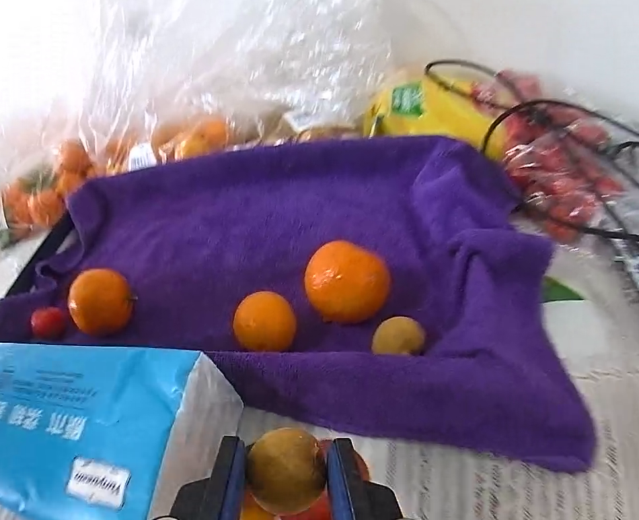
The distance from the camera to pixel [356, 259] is 20.6 cm.
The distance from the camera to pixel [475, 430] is 15.9 cm.
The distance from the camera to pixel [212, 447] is 15.6 cm.
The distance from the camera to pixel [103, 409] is 13.6 cm.
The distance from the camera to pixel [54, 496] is 11.2 cm.
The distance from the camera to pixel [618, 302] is 20.7 cm.
